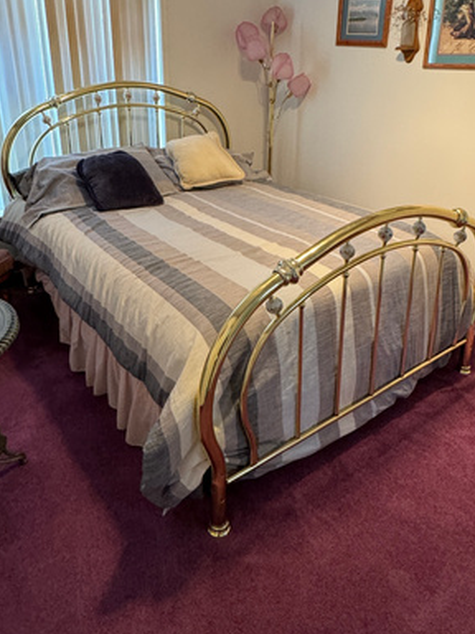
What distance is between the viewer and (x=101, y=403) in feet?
7.50

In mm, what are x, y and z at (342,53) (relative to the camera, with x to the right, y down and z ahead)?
(757, -1911, 3193)

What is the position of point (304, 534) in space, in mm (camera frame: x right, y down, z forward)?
(224, 688, 1659)

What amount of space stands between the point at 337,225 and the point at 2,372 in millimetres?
1824

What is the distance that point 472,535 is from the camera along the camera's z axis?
165 centimetres

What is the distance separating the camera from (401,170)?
10.1 ft

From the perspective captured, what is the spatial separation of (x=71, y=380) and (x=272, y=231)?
1229mm

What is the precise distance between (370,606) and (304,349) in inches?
29.5

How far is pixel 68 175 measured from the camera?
273 cm

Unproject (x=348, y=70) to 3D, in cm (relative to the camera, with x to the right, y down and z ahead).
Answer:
(80, -178, 319)

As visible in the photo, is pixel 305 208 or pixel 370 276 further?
pixel 305 208

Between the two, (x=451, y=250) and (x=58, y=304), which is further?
(x=58, y=304)

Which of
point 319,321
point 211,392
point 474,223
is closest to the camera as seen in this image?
point 211,392

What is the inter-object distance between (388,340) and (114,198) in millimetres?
1667

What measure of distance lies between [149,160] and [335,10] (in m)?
1.73

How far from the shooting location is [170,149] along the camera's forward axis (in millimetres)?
3080

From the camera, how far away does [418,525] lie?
1.68 m

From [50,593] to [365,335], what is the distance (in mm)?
1281

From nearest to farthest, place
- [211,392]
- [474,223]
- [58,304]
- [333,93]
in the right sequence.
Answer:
[211,392] < [474,223] < [58,304] < [333,93]

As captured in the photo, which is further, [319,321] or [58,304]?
[58,304]

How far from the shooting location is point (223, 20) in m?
3.44

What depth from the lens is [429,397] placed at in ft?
7.42

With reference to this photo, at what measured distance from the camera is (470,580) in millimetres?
1517
